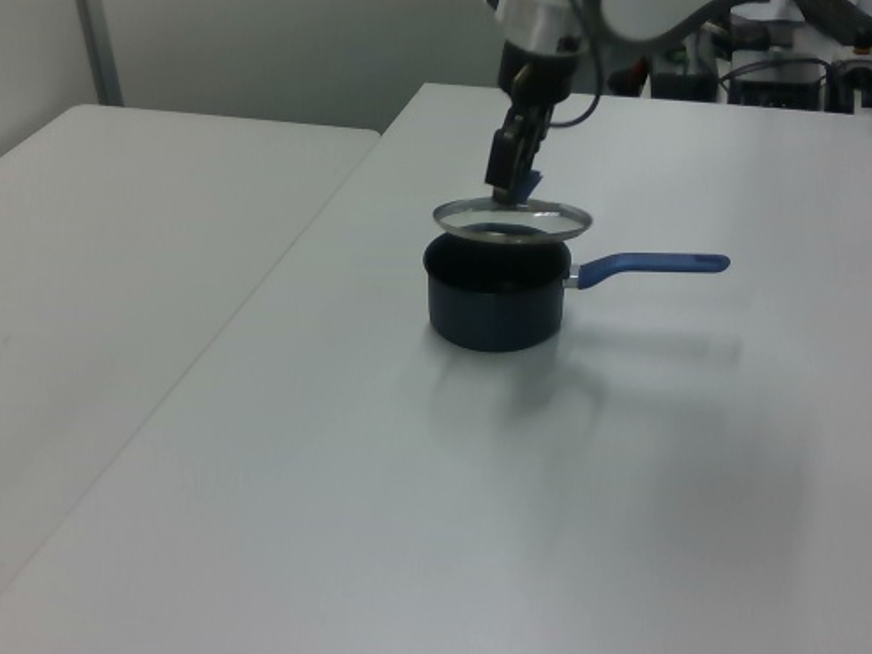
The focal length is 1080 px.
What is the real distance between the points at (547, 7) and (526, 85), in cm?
8.3
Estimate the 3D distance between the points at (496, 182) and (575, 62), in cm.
14.6
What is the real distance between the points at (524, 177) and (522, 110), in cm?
12.9
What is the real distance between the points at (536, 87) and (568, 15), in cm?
7.9
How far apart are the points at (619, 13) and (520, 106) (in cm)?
19.6
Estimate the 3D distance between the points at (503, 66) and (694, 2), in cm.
23.7
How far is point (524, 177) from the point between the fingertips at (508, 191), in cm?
2.9
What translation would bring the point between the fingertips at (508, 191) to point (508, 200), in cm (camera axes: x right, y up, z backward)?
-0.5, -1.5, 3.3
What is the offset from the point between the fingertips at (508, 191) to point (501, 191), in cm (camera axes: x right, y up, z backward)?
-1.3, -0.8, 4.4
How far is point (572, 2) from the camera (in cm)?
98.2
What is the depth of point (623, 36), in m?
0.890
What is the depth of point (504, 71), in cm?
105.9
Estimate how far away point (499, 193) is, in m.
1.130
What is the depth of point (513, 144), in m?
1.057
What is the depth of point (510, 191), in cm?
113.1
